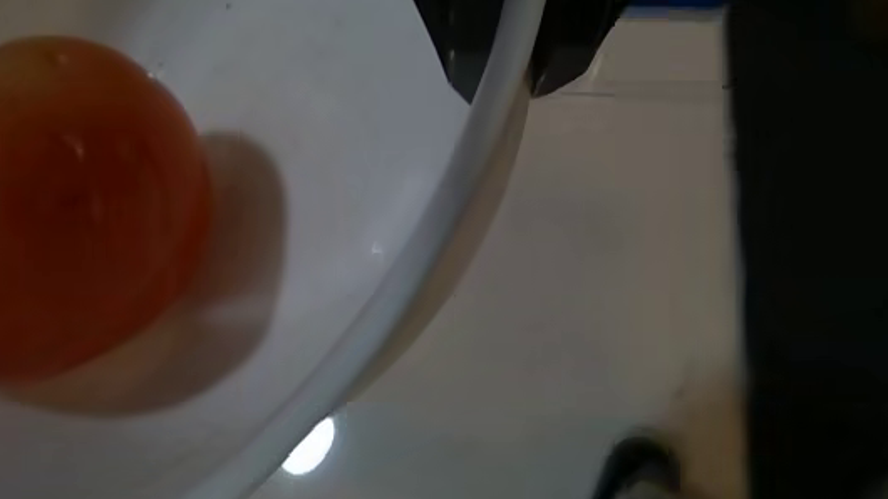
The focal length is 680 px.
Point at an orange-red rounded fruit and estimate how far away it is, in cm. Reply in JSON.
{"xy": [44, 211], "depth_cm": 11.3}
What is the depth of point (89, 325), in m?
0.12
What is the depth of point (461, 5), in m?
0.08
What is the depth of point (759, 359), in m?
0.80
